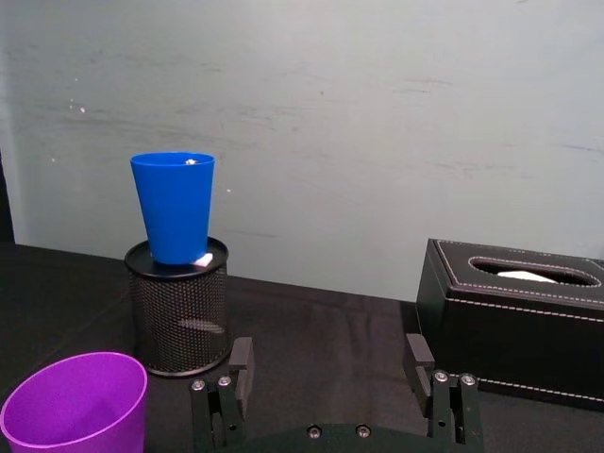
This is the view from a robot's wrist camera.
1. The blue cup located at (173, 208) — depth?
27.2 centimeters.
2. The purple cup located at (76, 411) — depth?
21.1 centimeters.
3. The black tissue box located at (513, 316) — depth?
29.2 centimeters.
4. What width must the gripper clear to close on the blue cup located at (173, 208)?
5.2 centimeters.
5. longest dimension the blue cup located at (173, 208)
9.5 centimeters.
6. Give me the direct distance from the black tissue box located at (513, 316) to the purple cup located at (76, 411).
31.0 centimeters.
